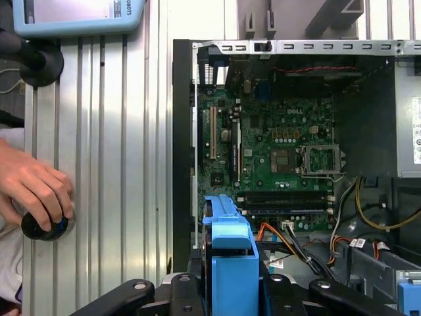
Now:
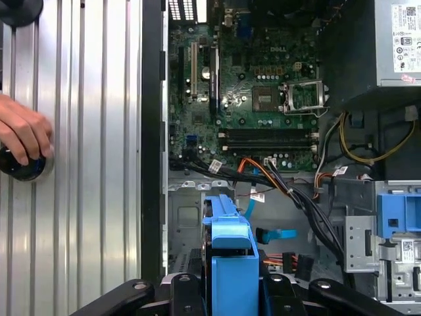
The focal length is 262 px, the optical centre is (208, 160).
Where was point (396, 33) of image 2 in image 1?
[416, 125]
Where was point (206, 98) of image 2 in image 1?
[225, 160]
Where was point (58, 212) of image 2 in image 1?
[79, 268]
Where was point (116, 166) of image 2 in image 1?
[135, 224]
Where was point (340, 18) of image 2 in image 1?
[358, 92]
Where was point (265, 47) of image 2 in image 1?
[282, 109]
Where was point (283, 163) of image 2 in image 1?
[300, 225]
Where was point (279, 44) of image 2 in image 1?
[296, 106]
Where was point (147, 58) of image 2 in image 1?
[178, 155]
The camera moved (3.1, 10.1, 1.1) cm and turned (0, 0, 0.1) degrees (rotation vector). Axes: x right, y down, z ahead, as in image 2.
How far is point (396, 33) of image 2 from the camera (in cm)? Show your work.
Match in image 1: (416, 125)
Lens distortion: small
Corrected for the turn = (416, 125) rotated by (0, 0, -0.1) degrees = (416, 125)
Parallax in y = 125 − 33 = 92 px
Pixels from centre = 125 − 160 = -35 px
Depth = (focal length × move down − pixels from centre × move ahead) ÷ parallax = (262 × 10.1 − (-35) × 1.1) ÷ 92 = (2646.2 − (-38.5)) ÷ 92 = 2684.7 ÷ 92 = 29.2 cm
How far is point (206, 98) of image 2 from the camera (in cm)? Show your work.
Match in image 1: (225, 160)
Lens distortion: small
Corrected for the turn = (225, 160) rotated by (0, 0, -0.1) degrees = (225, 160)
Parallax in y = 160 − 98 = 62 px
Pixels from centre = 160 − 160 = 0 px
Depth = (focal length × move down − pixels from centre × move ahead) ÷ parallax = (262 × 10.1 − 0 × 1.1) ÷ 62 = (2646.2 − 0) ÷ 62 = 2646.2 ÷ 62 = 42.7 cm
